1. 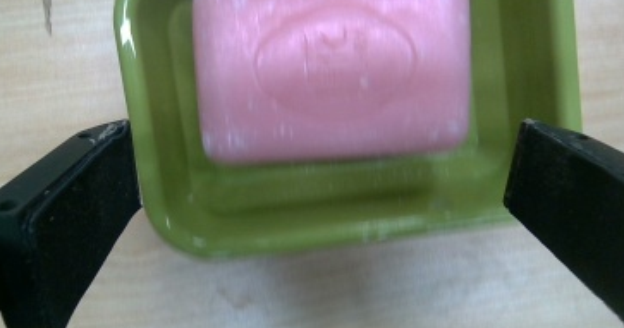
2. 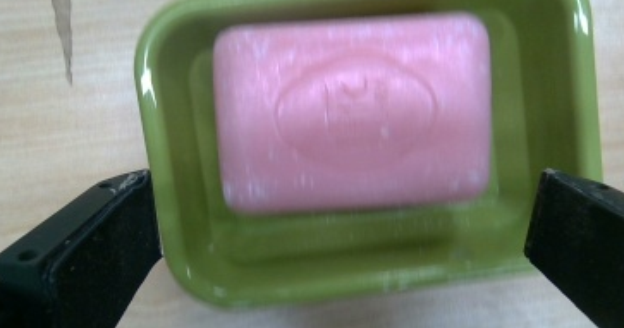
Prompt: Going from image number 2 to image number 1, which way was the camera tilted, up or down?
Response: down

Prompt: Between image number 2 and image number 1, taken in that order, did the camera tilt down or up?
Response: down

